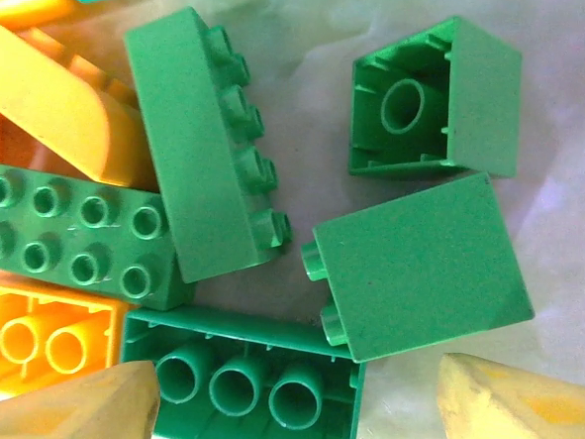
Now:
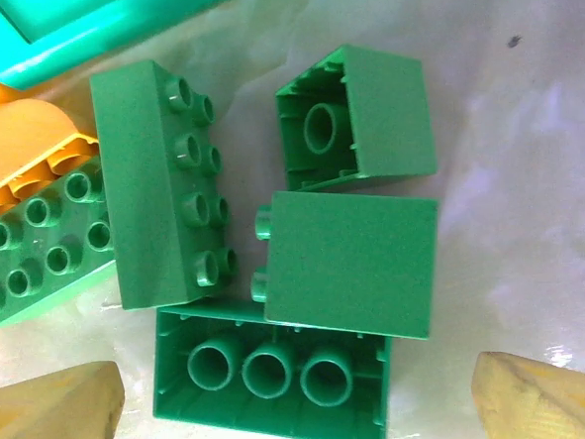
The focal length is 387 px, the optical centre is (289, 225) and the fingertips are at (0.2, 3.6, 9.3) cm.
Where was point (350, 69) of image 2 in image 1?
[457, 46]
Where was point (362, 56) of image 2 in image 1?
[471, 35]
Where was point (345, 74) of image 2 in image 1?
[451, 51]
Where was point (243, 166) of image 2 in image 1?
[299, 134]
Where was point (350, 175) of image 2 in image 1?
[434, 161]
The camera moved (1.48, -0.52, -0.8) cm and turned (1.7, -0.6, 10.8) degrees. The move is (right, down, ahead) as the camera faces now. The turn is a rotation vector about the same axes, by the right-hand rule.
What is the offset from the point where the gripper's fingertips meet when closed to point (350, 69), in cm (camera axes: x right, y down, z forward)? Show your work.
Same point in image 1: (457, 46)
Lens distortion: small
Without the rotation = (457, 46) rotated by (-1.7, 0.6, -10.8) degrees = (424, 31)
Shift in x = 424 - 350 = 74 px
Pixels from centre = 424 - 289 = 135 px
Depth = (focal length * move right - pixels from centre * move ahead) / shift = (387 * 1.48 - 135 * (-0.8)) / 74 = (572.76 - (-108)) / 74 = 680.76 / 74 = 9.2 cm
Right of the camera = (x - centre x) * depth / focal length = (350 - 289) * 9.2 / 387 = 1.5 cm
Down from the camera = (y - centre y) * depth / focal length = (69 - 225) * 9.2 / 387 = -3.7 cm
Offset = (right, down, depth) - fingertips = (1.5, -3.7, 9.2) - (0.2, 3.6, 9.3) = (1.3, -7.3, -0.1) cm
Between the fingers? no
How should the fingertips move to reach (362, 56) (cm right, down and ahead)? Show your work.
Same point in image 1: (471, 35)
Lens distortion: small
Without the rotation = (471, 35) rotated by (-1.7, 0.6, -10.8) degrees = (436, 18)
Shift in x = 436 - 362 = 74 px
Pixels from centre = 436 - 289 = 147 px
Depth = (focal length * move right - pixels from centre * move ahead) / shift = (387 * 1.48 - 147 * (-0.8)) / 74 = (572.76 - (-117.6)) / 74 = 690.36 / 74 = 9.3 cm
Right of the camera = (x - centre x) * depth / focal length = (362 - 289) * 9.3 / 387 = 1.8 cm
Down from the camera = (y - centre y) * depth / focal length = (56 - 225) * 9.3 / 387 = -4.1 cm
Offset = (right, down, depth) - fingertips = (1.8, -4.1, 9.3) - (0.2, 3.6, 9.3) = (1.6, -7.7, 0.0) cm
Between the fingers? no
